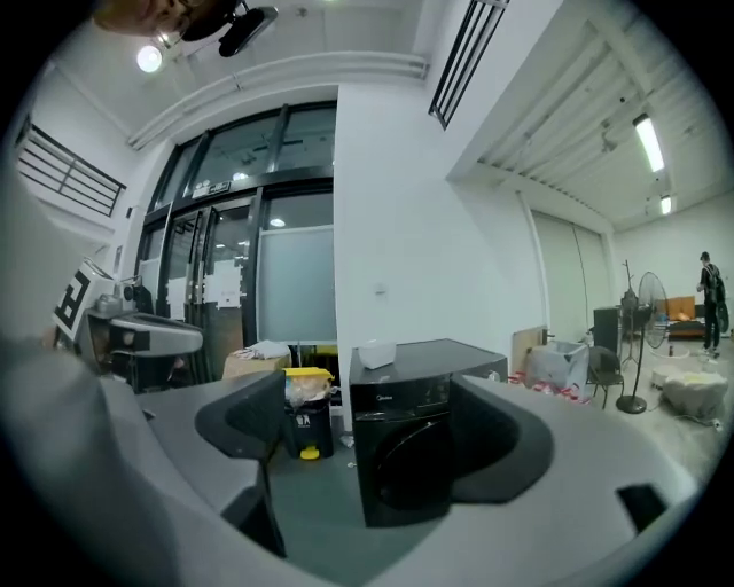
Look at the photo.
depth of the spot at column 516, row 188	1.7 m
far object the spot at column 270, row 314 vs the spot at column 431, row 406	the spot at column 270, row 314
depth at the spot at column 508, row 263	1.6 m
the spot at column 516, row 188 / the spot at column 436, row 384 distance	2.7 m
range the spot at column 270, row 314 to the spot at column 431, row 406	1.8 m
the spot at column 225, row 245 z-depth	1.7 m
